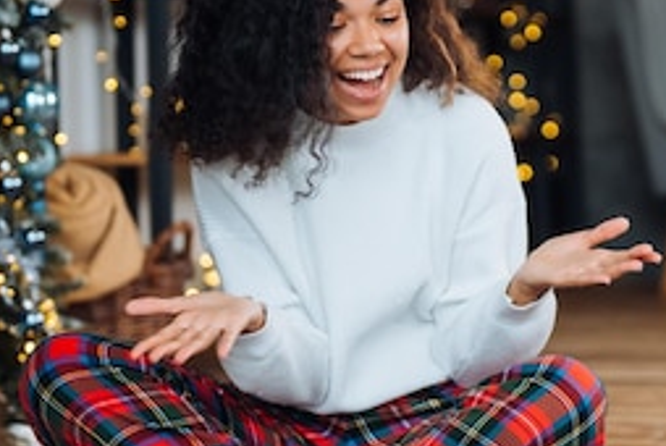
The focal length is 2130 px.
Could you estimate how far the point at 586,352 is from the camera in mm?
4502

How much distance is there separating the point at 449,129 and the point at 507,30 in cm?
369

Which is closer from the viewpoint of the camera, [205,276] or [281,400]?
[281,400]

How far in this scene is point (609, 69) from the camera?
20.7 feet

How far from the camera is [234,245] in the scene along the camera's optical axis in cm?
241

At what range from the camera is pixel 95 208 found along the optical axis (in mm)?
3756

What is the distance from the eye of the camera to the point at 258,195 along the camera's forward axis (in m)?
2.40

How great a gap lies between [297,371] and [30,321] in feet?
3.47

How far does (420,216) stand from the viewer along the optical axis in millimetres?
2376

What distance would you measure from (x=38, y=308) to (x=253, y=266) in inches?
39.3

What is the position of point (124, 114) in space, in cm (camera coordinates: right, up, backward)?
(-44, 23, -453)

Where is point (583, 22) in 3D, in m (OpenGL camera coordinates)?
(0.75, 0.60, -6.33)

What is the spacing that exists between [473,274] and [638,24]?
135 inches

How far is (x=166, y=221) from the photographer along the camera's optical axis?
165 inches

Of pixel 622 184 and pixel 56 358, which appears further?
pixel 622 184

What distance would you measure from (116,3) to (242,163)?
2195 mm

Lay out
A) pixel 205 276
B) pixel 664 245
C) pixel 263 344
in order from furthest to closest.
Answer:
pixel 664 245 > pixel 205 276 > pixel 263 344

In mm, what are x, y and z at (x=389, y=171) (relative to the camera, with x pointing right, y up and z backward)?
(63, 57, -2389)

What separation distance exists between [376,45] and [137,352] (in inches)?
16.4

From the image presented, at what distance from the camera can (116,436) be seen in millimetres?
2327

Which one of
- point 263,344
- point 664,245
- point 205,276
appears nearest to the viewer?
point 263,344

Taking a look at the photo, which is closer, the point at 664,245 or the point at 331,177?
the point at 331,177

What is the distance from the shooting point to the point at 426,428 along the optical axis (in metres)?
2.27
